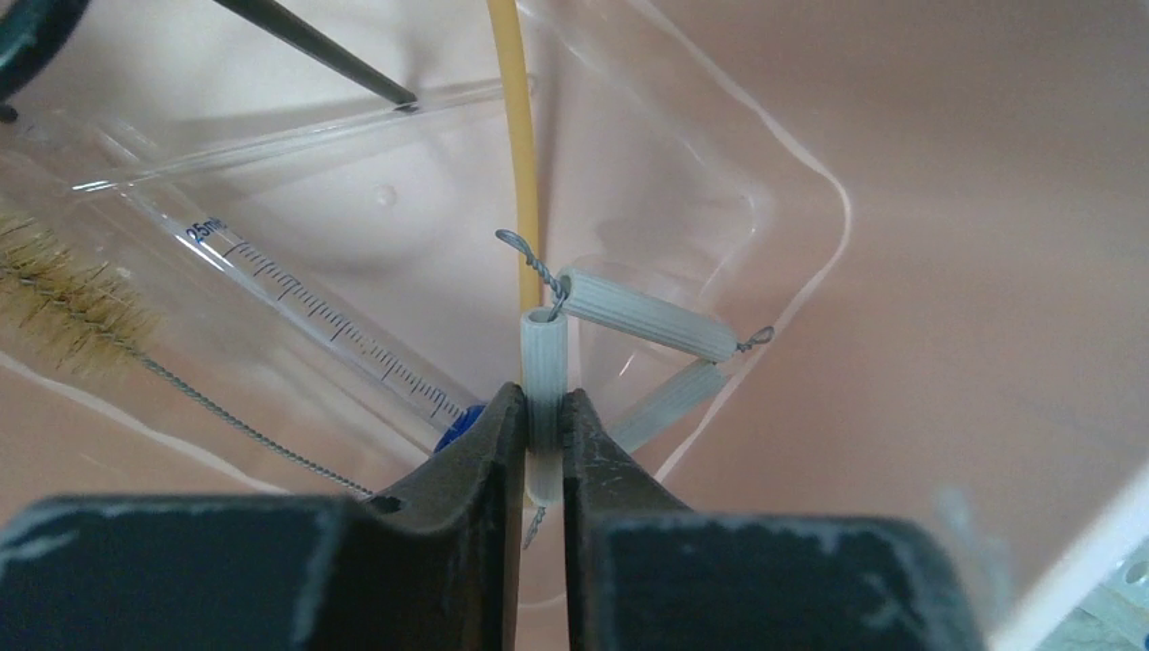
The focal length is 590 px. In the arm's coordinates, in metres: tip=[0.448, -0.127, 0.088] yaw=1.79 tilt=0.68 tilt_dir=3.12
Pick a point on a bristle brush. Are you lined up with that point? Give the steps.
Bristle brush: pixel (69, 304)
Spot straight below the gripper: (521, 332)
Offset right in the image ≈ -0.120 m
Offset up in the image ≈ 0.023 m
Image right, in the arm's axes = (cos(yaw), sin(yaw)) = (cos(1.79), sin(1.79)) = (-0.217, 0.976)
Image up, in the arm's axes = (-sin(yaw), cos(yaw)) = (-0.976, -0.217)
Move = offset right × image right + offset up × image up = -0.120 × (-0.217, 0.976) + 0.023 × (-0.976, -0.217) = (0.004, -0.122) m
Target = tip + move = (0.448, -0.127) + (0.004, -0.122) = (0.452, -0.249) m
Distance to move = √(0.004² + (-0.122)²) = 0.122 m
Lined up (within 0.02 m)? 0.122 ≥ 0.02, so no
